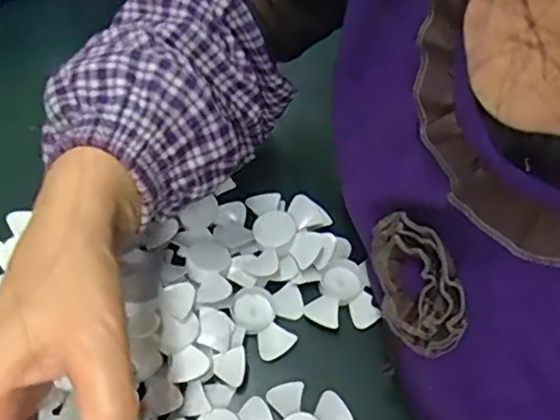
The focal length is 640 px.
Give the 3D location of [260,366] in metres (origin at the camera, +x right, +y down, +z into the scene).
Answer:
(-0.014, 0.108, 0.435)

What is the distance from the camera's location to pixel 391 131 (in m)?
0.351

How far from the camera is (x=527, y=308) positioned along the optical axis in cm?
27.4

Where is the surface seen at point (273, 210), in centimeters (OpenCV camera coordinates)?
(-0.5, 0.0, 48.2)

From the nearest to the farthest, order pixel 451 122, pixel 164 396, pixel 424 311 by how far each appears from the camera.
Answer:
1. pixel 451 122
2. pixel 424 311
3. pixel 164 396

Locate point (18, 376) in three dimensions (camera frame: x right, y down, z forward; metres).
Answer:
(-0.101, 0.065, 0.245)

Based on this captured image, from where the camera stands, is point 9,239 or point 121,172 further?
point 9,239

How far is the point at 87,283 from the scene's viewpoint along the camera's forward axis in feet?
0.879

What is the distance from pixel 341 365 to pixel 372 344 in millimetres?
27

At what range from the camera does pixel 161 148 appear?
336 mm

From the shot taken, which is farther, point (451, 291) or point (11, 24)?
point (11, 24)

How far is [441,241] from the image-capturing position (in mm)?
305

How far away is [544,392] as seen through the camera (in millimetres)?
272

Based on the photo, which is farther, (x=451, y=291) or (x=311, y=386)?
(x=311, y=386)

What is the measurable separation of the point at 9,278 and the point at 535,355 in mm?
228

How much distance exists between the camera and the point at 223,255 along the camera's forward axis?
455mm

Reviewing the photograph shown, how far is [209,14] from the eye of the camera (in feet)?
1.268

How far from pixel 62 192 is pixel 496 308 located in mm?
205

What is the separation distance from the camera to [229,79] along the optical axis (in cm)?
38.6

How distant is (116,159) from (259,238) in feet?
0.557

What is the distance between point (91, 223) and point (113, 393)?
0.081 meters

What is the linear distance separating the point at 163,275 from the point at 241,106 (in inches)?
5.13

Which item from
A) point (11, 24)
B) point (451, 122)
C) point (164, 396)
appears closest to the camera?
point (451, 122)
